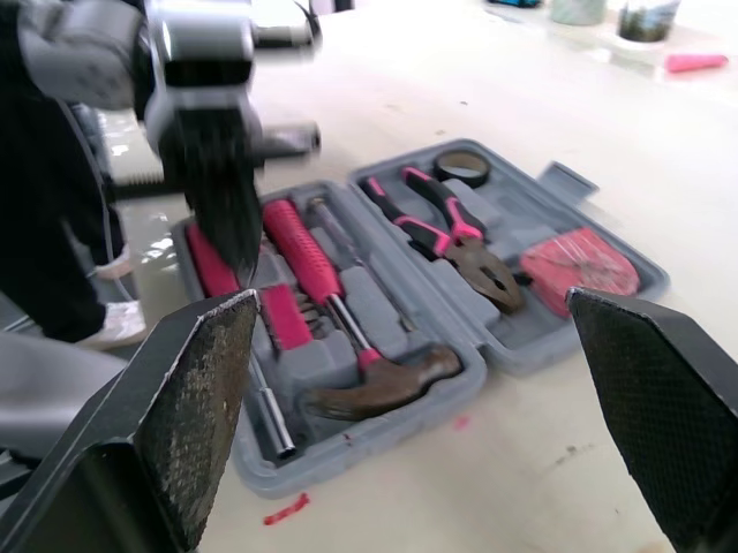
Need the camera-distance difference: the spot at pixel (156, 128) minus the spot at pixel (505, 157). -15 cm
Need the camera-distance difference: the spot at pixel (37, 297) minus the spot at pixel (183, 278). 64 cm
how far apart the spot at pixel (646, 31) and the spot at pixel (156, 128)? 59 cm
